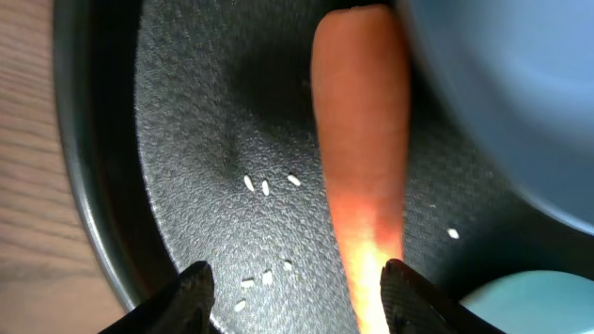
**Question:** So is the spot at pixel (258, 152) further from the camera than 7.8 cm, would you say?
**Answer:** yes

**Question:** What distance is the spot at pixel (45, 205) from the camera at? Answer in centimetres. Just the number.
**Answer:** 12.6

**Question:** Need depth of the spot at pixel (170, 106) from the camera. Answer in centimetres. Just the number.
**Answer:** 11.4

